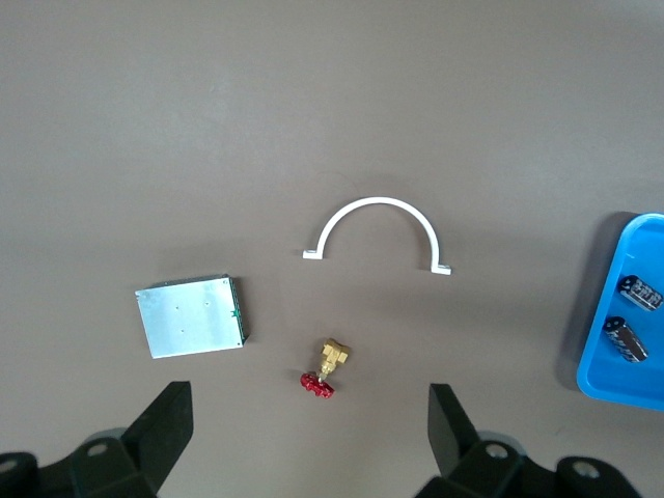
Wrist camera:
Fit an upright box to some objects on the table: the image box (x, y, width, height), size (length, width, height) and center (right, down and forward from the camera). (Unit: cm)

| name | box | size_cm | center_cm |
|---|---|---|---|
| brass valve | [316, 338, 34, 44] | [5.5, 3.5, 2.6] | [-0.5, 15.2, 57.0] |

